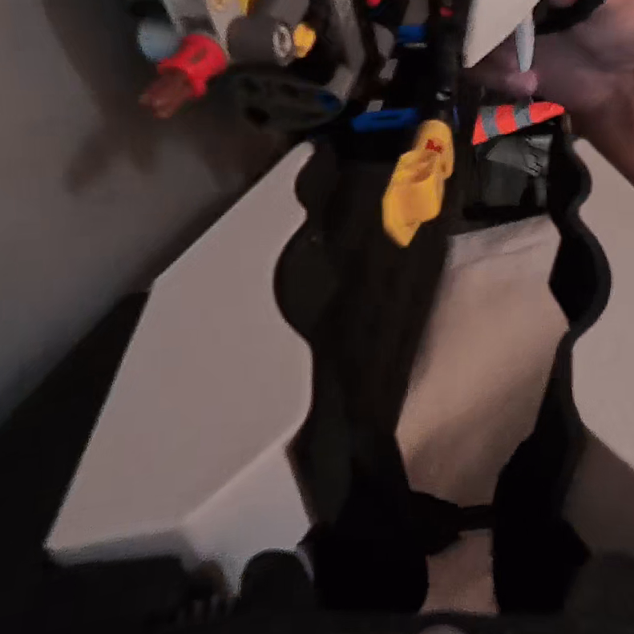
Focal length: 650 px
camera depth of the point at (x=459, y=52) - 0.148 m
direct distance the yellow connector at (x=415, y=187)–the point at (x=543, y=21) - 0.135 m
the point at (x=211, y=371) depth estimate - 0.087 m
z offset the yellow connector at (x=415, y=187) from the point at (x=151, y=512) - 0.043 m
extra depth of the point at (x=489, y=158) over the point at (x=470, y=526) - 2.067 m
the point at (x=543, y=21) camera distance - 0.205 m
